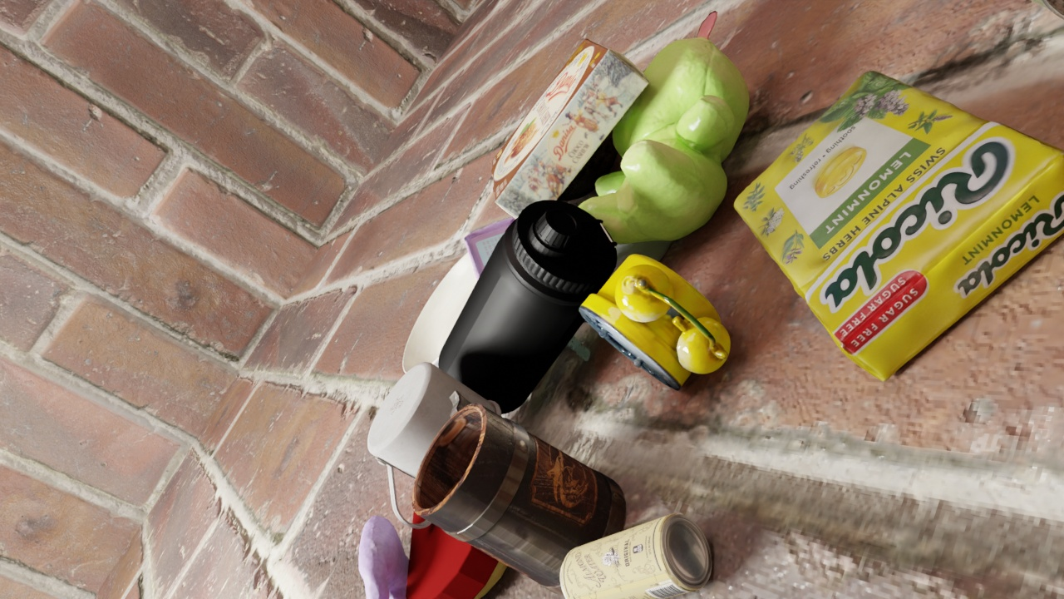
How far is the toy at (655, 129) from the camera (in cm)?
60.2
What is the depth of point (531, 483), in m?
0.448
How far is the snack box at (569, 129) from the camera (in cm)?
64.0
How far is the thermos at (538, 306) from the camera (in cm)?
58.9
